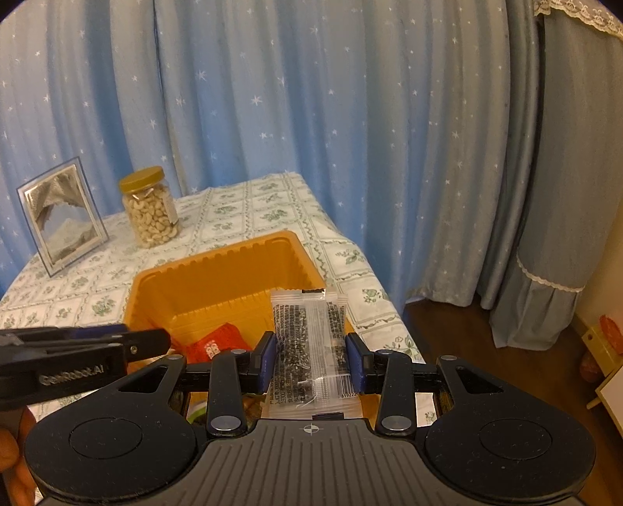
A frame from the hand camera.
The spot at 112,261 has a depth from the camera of 48.1cm.
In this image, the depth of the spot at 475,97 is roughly 77.6cm.
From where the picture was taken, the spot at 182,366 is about 8.1cm away.
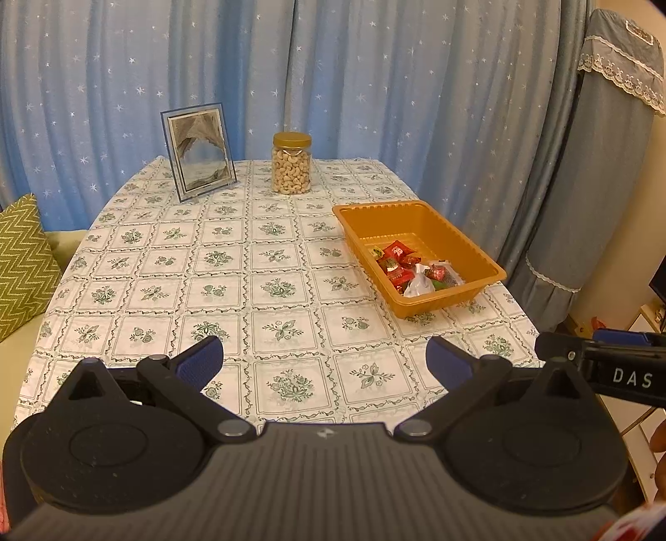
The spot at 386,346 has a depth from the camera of 40.1cm.
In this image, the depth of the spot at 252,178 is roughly 81.6cm.
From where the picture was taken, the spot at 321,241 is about 59.2cm away.
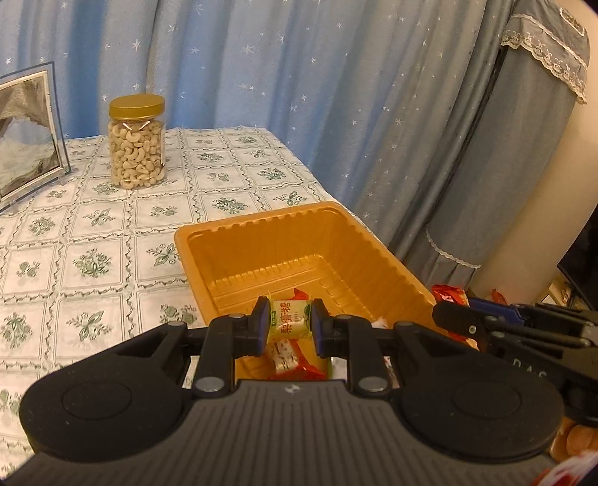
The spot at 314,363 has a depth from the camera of 24.5cm.
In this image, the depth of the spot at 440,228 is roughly 116.4cm.
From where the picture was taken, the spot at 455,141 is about 101.4cm away.
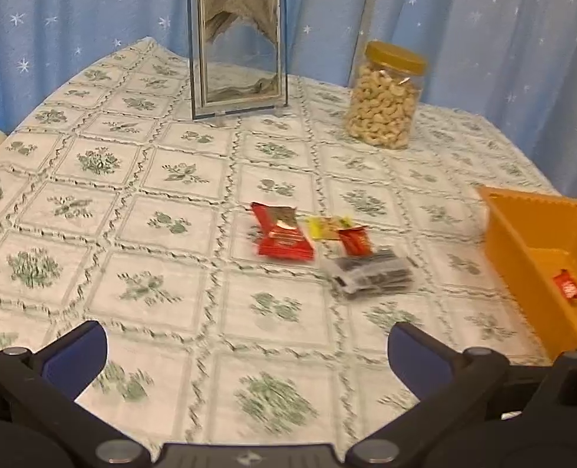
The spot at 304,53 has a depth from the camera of 82.1cm.
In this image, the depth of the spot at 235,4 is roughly 53.5cm.
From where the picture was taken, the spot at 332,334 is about 33.3cm away.
